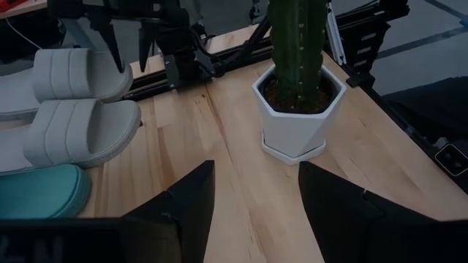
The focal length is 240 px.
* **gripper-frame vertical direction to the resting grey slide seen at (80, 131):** down
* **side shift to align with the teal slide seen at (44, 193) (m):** 0.243 to the left
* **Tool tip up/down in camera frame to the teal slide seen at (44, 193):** down
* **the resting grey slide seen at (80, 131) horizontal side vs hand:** left
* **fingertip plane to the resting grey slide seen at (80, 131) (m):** 0.195
